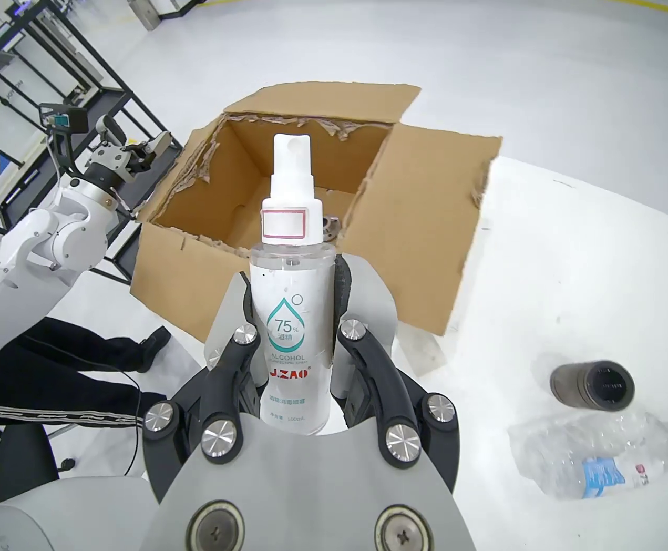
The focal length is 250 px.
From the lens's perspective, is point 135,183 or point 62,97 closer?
point 135,183

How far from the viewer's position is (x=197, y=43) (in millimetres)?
2467

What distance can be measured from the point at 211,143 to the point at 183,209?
121 mm

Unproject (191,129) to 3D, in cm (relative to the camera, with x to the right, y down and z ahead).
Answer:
(-113.0, -114.1, 186.5)

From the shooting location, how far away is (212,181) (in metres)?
0.42

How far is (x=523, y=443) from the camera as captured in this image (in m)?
0.30

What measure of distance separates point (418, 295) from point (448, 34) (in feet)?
7.21

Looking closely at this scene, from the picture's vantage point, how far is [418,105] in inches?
55.31

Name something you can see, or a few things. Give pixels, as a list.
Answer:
- dark cylinder (592, 386)
- clear spray bottle (288, 230)
- crumpled plastic bottle (582, 461)

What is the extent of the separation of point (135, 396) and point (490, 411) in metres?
1.23

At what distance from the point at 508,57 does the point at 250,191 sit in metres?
1.85

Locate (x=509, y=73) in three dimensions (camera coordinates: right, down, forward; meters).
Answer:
(0.993, -1.137, 1.332)

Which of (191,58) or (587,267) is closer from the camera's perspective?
(587,267)

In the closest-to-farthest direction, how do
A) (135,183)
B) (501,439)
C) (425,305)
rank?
(425,305), (501,439), (135,183)

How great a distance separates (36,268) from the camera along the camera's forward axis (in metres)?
0.32

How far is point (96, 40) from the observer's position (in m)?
3.07

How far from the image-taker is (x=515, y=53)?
54.06 inches

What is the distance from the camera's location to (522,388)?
0.32m
